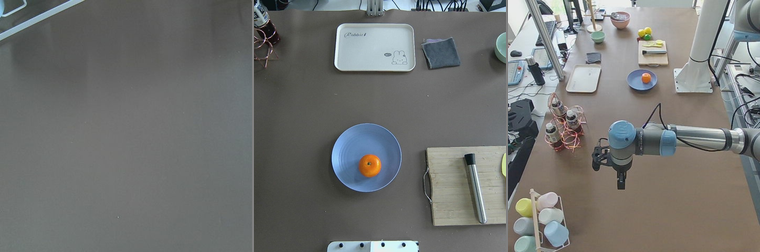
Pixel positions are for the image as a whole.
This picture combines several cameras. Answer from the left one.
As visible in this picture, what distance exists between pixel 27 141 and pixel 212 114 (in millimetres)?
298

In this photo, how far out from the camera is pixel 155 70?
39.1cm

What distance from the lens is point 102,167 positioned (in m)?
0.385

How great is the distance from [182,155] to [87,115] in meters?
0.162

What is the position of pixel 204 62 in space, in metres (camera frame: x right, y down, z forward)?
(0.125, -0.101, 0.390)

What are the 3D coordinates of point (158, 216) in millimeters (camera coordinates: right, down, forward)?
(50, 142, 381)

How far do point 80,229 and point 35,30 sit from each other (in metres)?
0.327

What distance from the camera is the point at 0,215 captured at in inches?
15.12

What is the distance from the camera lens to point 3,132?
390 mm

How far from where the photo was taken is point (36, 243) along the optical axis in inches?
15.01

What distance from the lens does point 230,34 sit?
1.284 ft

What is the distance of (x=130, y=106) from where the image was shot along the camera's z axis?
1.276 ft

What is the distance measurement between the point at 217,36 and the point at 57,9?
0.261 m

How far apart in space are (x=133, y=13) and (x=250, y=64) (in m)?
0.204

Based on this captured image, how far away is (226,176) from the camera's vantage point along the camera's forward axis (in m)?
0.381

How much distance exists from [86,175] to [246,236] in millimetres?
266

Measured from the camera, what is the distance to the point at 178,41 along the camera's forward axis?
0.392m

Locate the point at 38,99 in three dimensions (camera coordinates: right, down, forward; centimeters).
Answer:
(-14.1, -4.2, 39.2)
